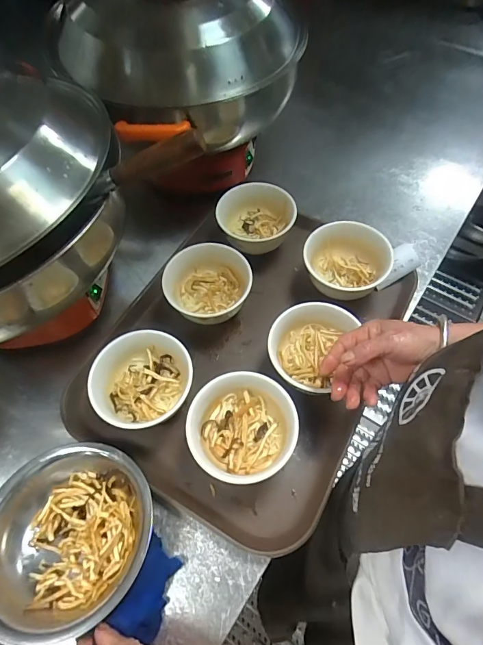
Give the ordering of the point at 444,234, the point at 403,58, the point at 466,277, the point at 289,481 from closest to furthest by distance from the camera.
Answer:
the point at 289,481, the point at 444,234, the point at 403,58, the point at 466,277

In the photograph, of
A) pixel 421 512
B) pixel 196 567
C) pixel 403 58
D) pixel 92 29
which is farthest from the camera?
pixel 403 58

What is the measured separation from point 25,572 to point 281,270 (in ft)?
1.765

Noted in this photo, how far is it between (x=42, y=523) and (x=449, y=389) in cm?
47.3

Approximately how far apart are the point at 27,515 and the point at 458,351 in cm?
46.9

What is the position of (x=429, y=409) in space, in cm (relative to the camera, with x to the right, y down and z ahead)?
(13.2, 6.1, 26.7)

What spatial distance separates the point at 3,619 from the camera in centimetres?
38.0

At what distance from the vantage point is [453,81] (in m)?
0.941

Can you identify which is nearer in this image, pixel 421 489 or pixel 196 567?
pixel 421 489

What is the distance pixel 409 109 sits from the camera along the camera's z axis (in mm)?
875

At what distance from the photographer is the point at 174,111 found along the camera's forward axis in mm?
509

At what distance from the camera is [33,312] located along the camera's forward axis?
1.578 feet

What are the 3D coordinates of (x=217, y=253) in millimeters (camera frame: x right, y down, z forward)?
(-36, -107, 586)

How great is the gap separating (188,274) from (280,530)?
38.1cm

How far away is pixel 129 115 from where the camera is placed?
0.505 metres

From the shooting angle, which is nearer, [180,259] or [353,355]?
[353,355]

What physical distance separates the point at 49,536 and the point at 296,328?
403 millimetres

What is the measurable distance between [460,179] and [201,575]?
2.843 feet

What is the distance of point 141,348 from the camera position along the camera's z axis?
1.733 feet

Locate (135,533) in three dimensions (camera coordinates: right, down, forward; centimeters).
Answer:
(-12.1, 24.2, 43.8)

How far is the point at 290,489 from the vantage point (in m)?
0.482

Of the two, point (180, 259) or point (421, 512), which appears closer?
point (421, 512)

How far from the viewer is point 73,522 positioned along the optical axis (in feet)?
1.484
